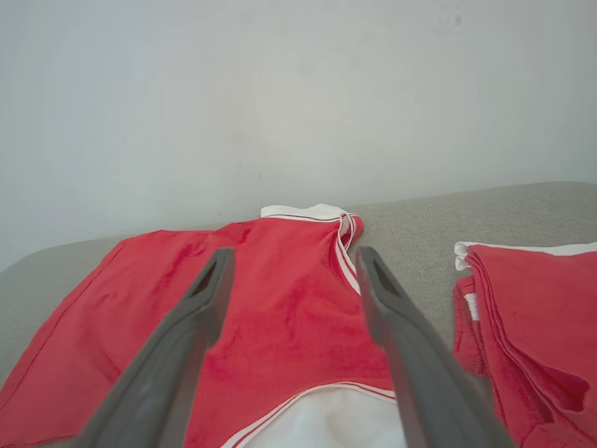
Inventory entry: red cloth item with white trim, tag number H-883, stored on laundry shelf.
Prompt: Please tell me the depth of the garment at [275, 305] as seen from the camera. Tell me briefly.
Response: The depth is 29 cm.

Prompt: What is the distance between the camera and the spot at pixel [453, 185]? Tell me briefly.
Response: Roughly 56 cm.

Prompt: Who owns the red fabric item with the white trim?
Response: I can't tell from the photo who owns it.

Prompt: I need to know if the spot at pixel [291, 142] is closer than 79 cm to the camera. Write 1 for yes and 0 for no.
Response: 1

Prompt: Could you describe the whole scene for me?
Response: Two dark, blurry gripper fingers reach up from the bottom of the view. Beyond them, a red cloth item with white trim is spread on a grey surface, and another red piece lies folded at the right. A plain, pale wall fills the background.

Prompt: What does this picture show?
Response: It shows red fabric items with white edging lying on a grey surface, with two dark gripper fingers in the foreground.

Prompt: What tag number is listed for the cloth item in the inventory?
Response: H-883

